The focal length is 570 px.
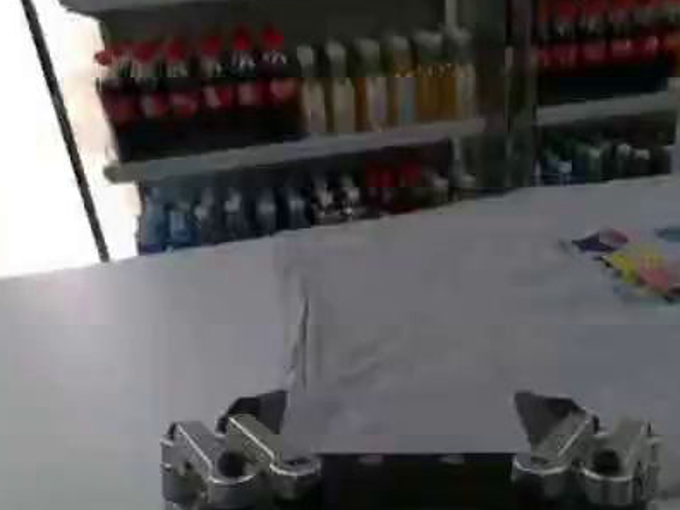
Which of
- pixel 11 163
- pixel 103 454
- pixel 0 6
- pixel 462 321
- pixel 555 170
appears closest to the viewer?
pixel 103 454

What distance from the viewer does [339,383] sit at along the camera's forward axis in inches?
14.43

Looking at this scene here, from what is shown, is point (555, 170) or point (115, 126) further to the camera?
point (555, 170)

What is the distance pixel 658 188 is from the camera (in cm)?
61.7

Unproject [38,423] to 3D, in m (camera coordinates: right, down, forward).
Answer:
(-0.191, 0.107, 0.367)

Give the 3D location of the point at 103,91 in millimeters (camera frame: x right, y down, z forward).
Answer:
(-508, -352, 1252)

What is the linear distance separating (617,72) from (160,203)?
3.973 feet

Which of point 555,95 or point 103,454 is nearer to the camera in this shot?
point 103,454

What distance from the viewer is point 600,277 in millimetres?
452

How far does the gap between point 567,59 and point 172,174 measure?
97.3 centimetres

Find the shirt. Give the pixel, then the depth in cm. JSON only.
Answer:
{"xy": [538, 320], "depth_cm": 40.8}

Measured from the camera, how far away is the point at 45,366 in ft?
1.41

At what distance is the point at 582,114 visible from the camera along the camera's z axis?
1.37 m

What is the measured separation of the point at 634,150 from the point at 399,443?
4.629ft

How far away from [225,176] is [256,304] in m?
1.12

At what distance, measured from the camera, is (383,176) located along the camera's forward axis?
55.40 inches

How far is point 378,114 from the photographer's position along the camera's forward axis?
4.358ft

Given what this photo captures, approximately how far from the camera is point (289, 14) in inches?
60.31
